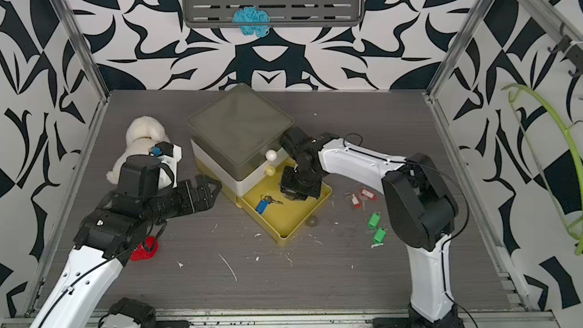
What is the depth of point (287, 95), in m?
1.254
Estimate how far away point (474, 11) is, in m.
1.017
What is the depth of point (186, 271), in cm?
85.0
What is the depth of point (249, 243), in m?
0.894
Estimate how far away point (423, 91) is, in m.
1.267
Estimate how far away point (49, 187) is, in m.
0.959
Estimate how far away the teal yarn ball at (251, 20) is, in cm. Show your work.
Real size ≈ 10.7 cm
Edges: (231, 20), (271, 20)
Size in pixels = 271 - 231 = 40 px
Focal length ≈ 350 px
Distance from the camera = focal length × real size / size in pixels = 350 × 10.7 / 40 = 93.6 cm
